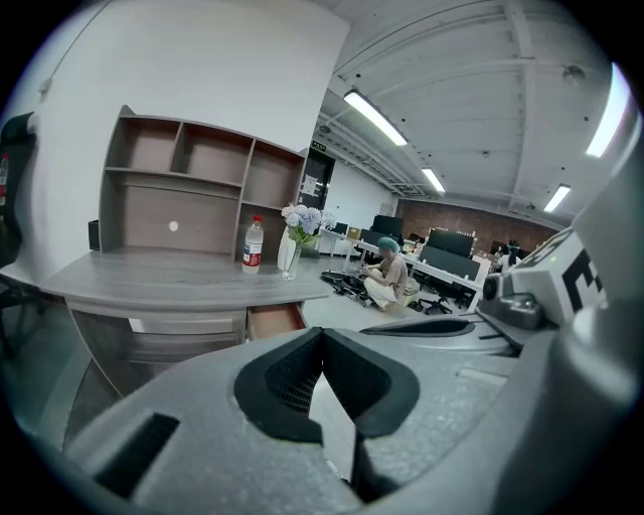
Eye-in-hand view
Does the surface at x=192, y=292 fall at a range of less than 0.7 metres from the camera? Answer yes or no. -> yes
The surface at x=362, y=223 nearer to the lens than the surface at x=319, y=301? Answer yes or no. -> no
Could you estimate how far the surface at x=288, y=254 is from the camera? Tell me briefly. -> The camera sees the surface at x=288, y=254 at a depth of 0.59 metres.
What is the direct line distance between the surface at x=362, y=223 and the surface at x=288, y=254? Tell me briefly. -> The surface at x=362, y=223 and the surface at x=288, y=254 are 4.37 metres apart.
